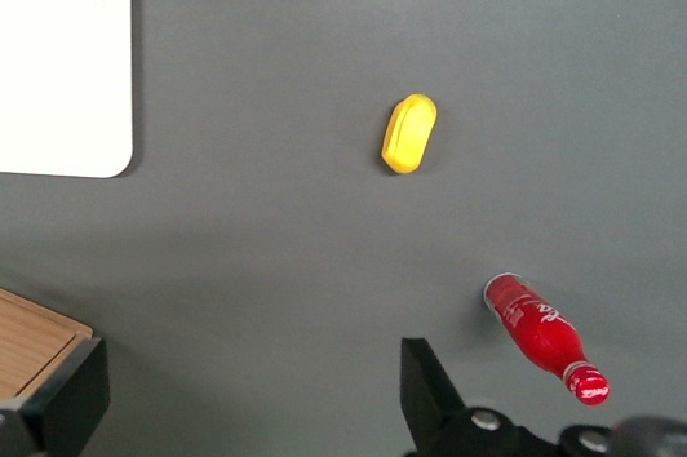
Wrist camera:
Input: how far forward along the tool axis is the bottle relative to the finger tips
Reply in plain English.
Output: About 10.8 inches along the axis.
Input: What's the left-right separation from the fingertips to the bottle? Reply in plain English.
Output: About 9.8 inches right.
